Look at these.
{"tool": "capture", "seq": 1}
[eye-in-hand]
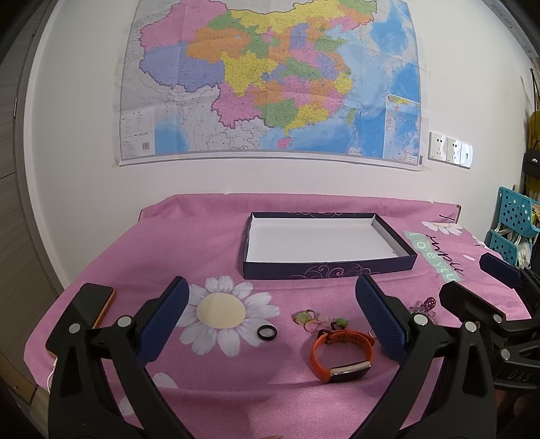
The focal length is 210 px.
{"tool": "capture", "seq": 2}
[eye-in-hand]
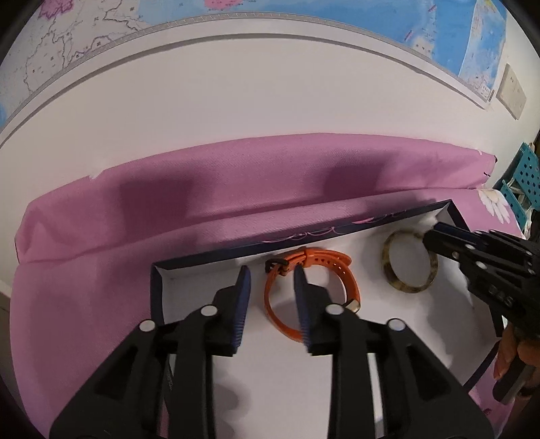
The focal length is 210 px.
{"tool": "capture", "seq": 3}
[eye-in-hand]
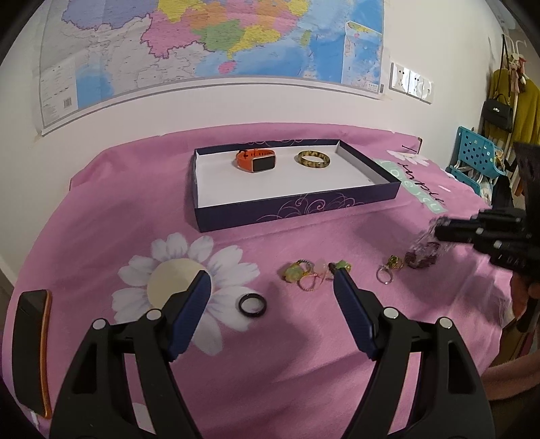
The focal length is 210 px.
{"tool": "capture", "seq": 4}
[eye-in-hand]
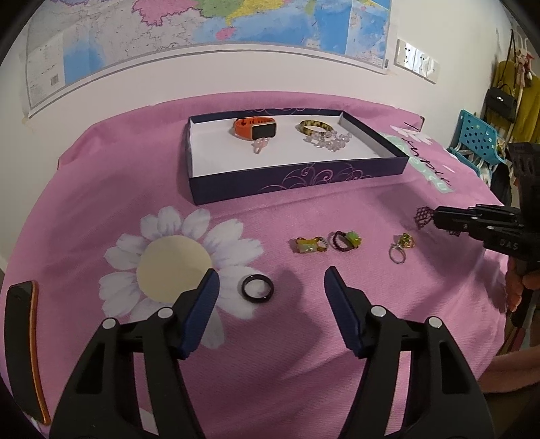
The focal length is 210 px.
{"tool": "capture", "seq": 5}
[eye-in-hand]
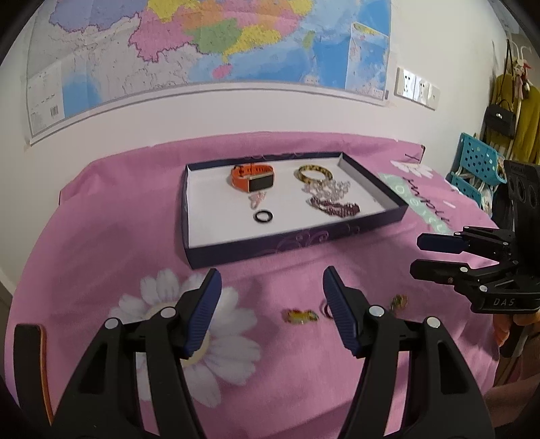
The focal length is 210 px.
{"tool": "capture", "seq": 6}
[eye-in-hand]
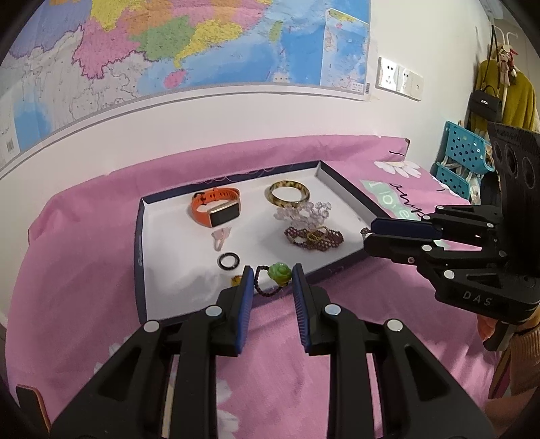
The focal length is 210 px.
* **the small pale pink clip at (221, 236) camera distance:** 240 millimetres.
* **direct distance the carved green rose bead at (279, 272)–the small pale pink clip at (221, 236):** 133 millimetres.
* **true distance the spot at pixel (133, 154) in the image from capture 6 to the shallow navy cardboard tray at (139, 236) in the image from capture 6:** 183 millimetres.
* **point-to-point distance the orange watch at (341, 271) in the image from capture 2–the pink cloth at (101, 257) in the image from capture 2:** 213 millimetres.
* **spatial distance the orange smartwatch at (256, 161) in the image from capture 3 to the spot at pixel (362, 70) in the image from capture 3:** 413 millimetres.
